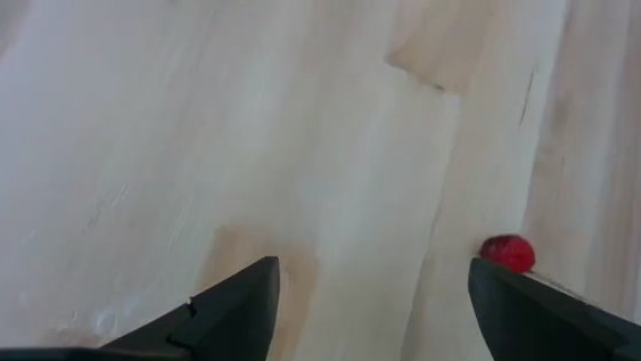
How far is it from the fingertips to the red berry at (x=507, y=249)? 7.8 centimetres
